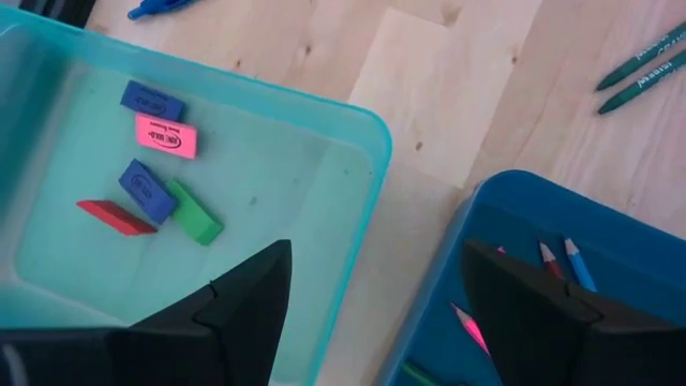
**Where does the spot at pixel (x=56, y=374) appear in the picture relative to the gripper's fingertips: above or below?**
below

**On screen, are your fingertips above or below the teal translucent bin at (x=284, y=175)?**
below

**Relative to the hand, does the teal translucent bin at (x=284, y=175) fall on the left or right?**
left

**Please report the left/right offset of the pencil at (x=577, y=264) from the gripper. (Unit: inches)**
5.2 inches right

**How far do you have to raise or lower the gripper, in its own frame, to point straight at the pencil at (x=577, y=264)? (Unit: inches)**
2.2 inches down

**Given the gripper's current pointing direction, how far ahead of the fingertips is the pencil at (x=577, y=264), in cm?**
9.0 centimeters

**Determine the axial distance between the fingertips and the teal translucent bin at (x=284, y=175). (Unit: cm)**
13.3 centimeters

